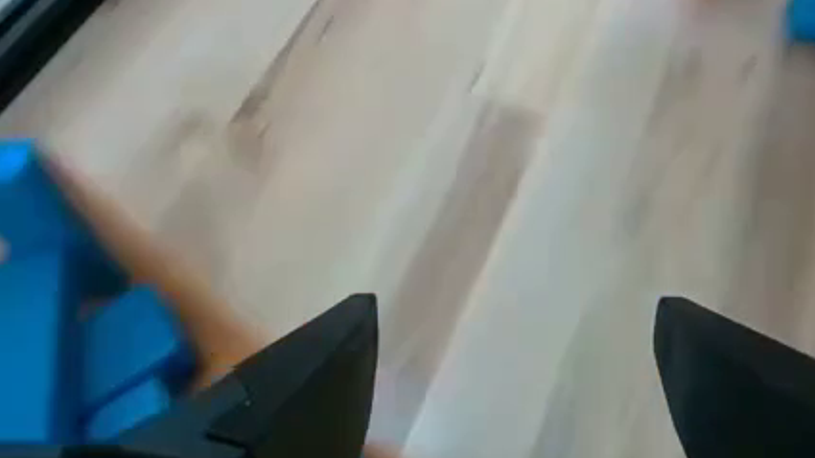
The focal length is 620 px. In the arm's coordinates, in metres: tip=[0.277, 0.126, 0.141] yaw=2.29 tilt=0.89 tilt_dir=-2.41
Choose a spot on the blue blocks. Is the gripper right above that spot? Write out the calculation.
Blue blocks: pixel (35, 313)
Where the gripper would land: (498, 456)
Offset right in the image: about -0.145 m
Offset up in the image: about 0.033 m
Image right, in the arm's axes = (cos(yaw), sin(yaw)) = (cos(2.29), sin(2.29)) = (-0.659, 0.752)
Image up, in the arm's axes = (-sin(yaw), cos(yaw)) = (-0.752, -0.659)
Move = offset right * image right + offset up * image up = -0.145 * (-0.659, 0.752) + 0.033 * (-0.752, -0.659) = (0.071, -0.131) m
Goal = tip + move = (0.277, 0.126) + (0.071, -0.131) = (0.348, -0.005) m
Distance to move = sqrt(0.071^2 + (-0.131)^2) = 0.149 m
Lined up (within 0.02 m)? 0.149 >= 0.02, so no
